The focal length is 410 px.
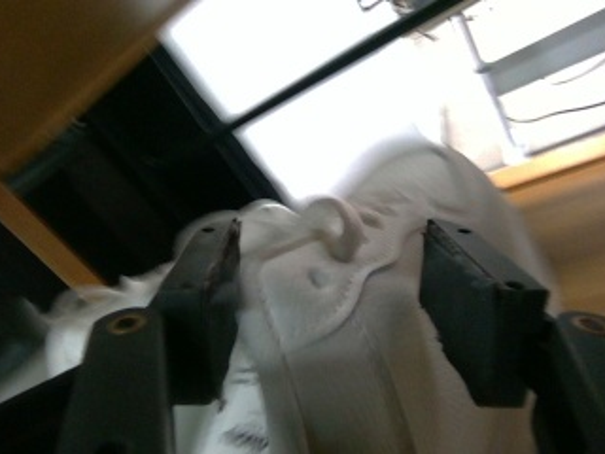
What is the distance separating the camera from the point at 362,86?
164.6cm

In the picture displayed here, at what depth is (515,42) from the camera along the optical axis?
150.7 cm

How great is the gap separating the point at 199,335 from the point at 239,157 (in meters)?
1.450

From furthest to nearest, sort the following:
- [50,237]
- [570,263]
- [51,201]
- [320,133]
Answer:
[320,133], [51,201], [50,237], [570,263]

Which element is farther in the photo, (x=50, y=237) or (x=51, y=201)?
(x=51, y=201)

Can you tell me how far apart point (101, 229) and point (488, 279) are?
1.382 meters

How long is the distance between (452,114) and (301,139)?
91.1 cm

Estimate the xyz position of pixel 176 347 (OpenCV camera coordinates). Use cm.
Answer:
(-2.3, 2.2, 7.4)

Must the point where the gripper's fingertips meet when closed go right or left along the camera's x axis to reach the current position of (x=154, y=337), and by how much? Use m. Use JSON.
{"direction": "left", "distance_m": 0.031}

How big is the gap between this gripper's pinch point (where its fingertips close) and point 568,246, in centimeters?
13.0

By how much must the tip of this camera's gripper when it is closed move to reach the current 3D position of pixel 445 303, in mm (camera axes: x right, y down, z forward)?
(24, 11, -21)

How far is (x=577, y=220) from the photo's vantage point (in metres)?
0.189

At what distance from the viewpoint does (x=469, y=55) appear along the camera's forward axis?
1541 mm

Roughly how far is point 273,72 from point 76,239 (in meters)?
0.872

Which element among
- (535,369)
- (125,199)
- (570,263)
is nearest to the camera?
(535,369)

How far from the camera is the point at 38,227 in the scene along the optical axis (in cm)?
34.3

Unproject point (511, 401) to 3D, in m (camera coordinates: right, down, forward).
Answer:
(0.039, 0.032, 0.076)

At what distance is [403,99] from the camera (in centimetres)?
169.7

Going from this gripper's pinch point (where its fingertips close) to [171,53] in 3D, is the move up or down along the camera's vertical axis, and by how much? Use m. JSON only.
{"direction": "up", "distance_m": 0.584}

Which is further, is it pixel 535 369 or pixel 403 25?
pixel 403 25

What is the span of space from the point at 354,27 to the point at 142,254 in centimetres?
107.7

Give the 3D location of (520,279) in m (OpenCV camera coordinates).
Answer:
(0.040, 0.010, 0.076)

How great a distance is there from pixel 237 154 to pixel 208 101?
205 mm

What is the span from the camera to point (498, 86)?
1567 millimetres

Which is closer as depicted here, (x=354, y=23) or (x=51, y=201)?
(x=51, y=201)

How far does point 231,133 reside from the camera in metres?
1.369

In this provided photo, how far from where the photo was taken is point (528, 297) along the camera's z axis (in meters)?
0.071
